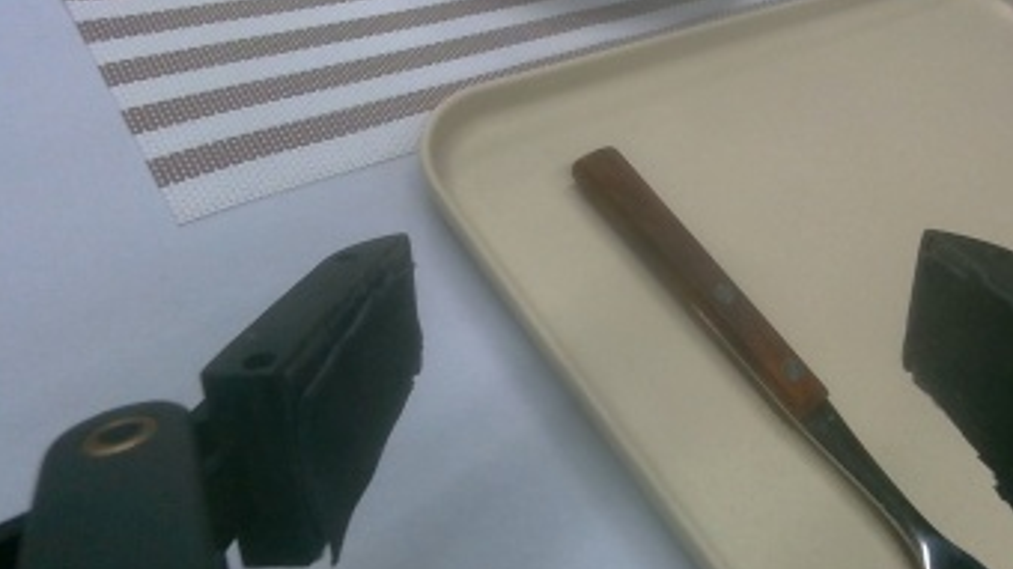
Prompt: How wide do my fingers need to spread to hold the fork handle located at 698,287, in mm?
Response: Around 14 mm across.

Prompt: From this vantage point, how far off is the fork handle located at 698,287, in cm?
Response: Depth: 18.6 cm.

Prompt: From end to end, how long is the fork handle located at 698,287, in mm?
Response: Estimated 99 mm.

